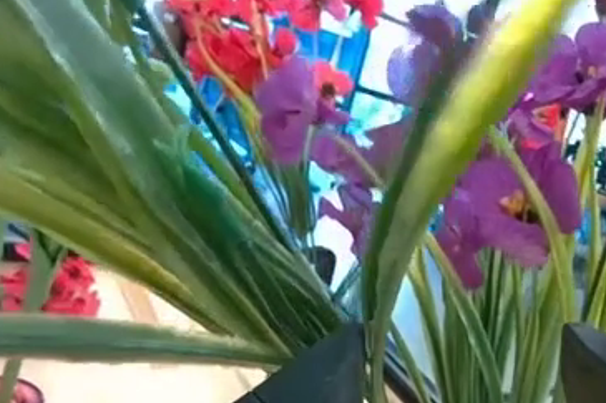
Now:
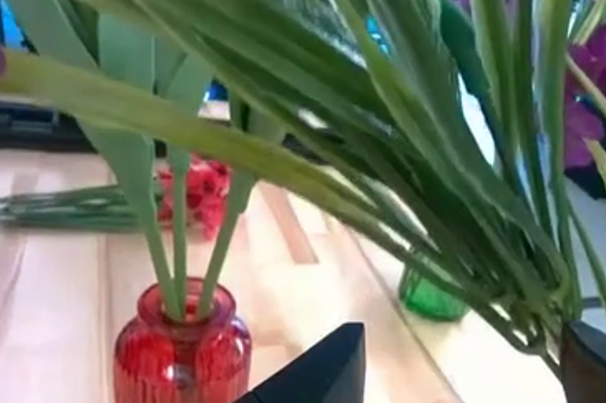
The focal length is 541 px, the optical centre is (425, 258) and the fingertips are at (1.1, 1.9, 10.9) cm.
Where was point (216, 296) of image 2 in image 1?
[20, 392]
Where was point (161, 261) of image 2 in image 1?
out of view
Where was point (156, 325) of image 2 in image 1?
out of view
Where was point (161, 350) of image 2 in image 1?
out of view
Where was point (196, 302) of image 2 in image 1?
out of view
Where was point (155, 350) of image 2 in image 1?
out of view
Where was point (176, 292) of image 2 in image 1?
out of view
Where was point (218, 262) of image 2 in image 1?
[20, 355]
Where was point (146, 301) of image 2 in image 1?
out of view
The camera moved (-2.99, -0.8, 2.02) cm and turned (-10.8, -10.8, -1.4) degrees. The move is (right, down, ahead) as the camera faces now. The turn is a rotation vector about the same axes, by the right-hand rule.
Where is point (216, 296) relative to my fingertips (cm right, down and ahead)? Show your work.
In image 1: (20, 392)
Lens distortion: too large to triangulate
Depth ≈ 21.1 cm
Right of the camera = (x − centre x) × depth / focal length = (216 − 425) × 21.1 / 541 = -8.2 cm
Down from the camera = (y − centre y) × depth / focal length = (296 − 258) × 21.1 / 541 = 1.5 cm
Offset = (right, down, depth) − fingertips = (-8.2, 1.5, 21.1) − (1.1, 1.9, 10.9) = (-9.3, -0.4, 10.2) cm
If I closed now, would that point be between the fingertips? no
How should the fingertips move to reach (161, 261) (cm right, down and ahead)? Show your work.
In image 1: out of view, so can't triangulate
Depth ≈ 18.7 cm
Right of the camera = (x − centre x) × depth / focal length = (161 − 425) × 18.7 / 541 = -9.1 cm
Down from the camera = (y − centre y) × depth / focal length = (261 − 258) × 18.7 / 541 = 0.1 cm
Offset = (right, down, depth) − fingertips = (-9.1, 0.1, 18.7) − (1.1, 1.9, 10.9) = (-10.2, -1.8, 7.8) cm
If I closed now, would that point be between the fingertips? no
